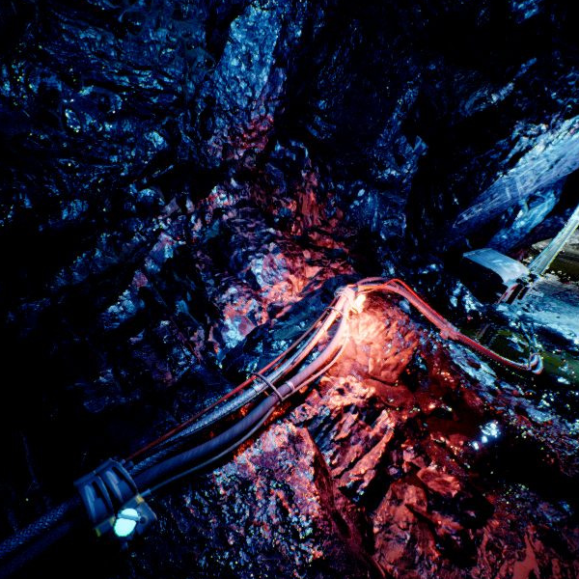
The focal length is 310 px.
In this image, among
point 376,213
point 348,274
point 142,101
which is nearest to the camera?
point 142,101

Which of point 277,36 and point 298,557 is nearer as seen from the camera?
point 298,557

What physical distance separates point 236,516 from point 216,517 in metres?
0.11

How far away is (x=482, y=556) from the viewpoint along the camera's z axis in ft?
6.34

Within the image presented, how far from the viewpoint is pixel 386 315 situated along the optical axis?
3.97 meters

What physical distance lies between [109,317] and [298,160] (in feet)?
10.2

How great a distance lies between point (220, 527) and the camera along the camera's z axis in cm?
158

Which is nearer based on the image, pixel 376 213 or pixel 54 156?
pixel 54 156

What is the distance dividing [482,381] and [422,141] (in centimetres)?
400

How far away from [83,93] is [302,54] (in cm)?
211

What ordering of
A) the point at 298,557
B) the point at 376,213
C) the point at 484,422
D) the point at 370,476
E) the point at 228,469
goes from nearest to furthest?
1. the point at 298,557
2. the point at 228,469
3. the point at 370,476
4. the point at 484,422
5. the point at 376,213

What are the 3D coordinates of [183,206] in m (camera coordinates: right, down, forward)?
(-1.11, -0.86, 3.28)

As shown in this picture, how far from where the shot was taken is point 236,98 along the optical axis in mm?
3233

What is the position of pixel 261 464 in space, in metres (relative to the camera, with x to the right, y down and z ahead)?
(-0.19, 1.16, 2.00)

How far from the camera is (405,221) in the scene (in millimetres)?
6827

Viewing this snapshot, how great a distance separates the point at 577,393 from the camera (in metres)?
4.07

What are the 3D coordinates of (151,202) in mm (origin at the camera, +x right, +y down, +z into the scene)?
(-1380, -871, 3124)

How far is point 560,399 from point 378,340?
2.57 metres

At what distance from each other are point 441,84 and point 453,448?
15.1 ft

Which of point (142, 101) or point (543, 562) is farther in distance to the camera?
point (142, 101)

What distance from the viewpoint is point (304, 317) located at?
137 inches

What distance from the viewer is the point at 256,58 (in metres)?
3.03

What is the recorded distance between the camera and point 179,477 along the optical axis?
1.68m
